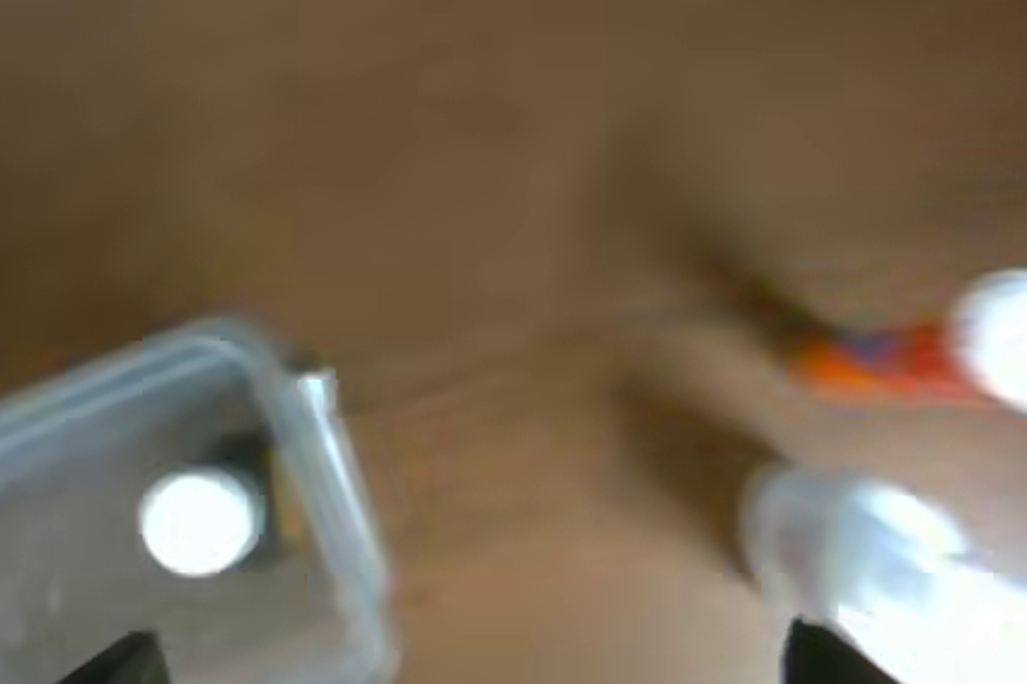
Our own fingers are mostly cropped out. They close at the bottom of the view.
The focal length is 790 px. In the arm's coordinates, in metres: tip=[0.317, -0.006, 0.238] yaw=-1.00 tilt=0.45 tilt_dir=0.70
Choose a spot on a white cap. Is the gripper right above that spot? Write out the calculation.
White cap: at (201, 511)
Going straight down, the gripper lands at: (483, 477)
Error right in the picture ≈ -0.088 m
Error up in the picture ≈ -0.003 m
Picture right, in the arm's axes = (cos(yaw), sin(yaw)) = (cos(-1.00), sin(-1.00)) = (0.540, -0.841)
Picture up, in the arm's axes = (-sin(yaw), cos(yaw)) = (0.841, 0.540)
Move = error right × picture right + error up × picture up = -0.088 × (0.540, -0.841) + (-0.003) × (0.841, 0.540) = (-0.050, 0.072) m
New position = tip + move = (0.317, -0.006) + (-0.050, 0.072) = (0.267, 0.066) m
Distance to move = √((-0.050)² + 0.072²) = 0.088 m
Lined up (within 0.02 m)? 0.088 ≥ 0.02, so no
